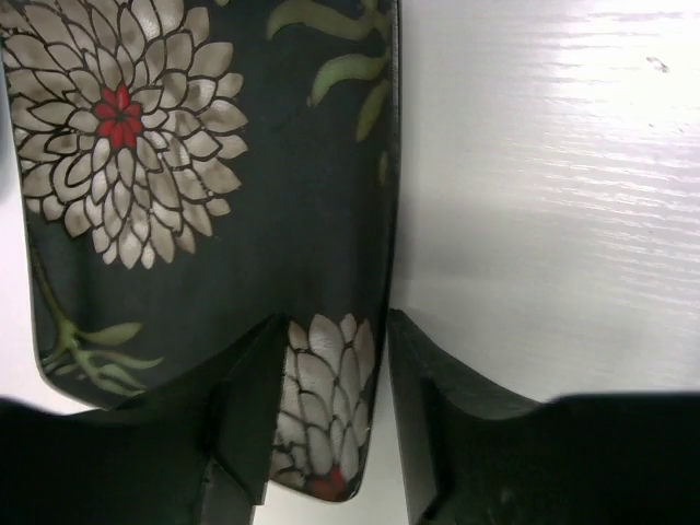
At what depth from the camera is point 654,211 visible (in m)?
0.122

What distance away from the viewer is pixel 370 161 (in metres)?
0.144

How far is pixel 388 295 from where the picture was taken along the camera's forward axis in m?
0.158

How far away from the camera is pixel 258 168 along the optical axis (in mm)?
159

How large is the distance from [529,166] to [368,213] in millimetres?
53

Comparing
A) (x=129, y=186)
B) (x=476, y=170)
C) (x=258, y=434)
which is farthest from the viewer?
(x=129, y=186)

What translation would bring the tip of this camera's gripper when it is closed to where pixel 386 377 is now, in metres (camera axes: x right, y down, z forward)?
(0.018, 0.024, 0.018)

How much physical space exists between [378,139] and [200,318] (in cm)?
10.6

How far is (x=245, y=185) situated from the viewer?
0.534ft

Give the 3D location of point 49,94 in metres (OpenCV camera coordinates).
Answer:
(-0.129, -0.073, 0.183)

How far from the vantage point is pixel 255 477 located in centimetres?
10.5

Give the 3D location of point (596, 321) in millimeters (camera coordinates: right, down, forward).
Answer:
(76, 17, 133)

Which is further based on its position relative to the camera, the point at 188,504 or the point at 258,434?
the point at 258,434

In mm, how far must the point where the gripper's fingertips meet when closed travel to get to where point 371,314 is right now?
13

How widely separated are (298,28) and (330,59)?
16mm

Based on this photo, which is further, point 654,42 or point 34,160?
point 34,160

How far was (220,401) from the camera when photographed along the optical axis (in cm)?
7.9

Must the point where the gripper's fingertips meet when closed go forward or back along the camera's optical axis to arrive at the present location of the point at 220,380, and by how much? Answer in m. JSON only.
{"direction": "back", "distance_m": 0.062}

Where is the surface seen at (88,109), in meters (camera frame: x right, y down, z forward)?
(-0.112, -0.066, 0.181)

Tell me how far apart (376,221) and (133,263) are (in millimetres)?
112

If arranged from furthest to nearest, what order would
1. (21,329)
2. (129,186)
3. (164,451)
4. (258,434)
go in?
(21,329), (129,186), (258,434), (164,451)

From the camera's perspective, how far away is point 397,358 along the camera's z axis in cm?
12.7

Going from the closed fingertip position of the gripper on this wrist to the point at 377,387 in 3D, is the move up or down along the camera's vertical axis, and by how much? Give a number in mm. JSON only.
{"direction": "down", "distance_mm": 28}

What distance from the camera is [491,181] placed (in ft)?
0.456

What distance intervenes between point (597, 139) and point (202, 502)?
134mm

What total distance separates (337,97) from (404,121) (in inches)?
0.94

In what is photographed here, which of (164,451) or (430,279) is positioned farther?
(430,279)
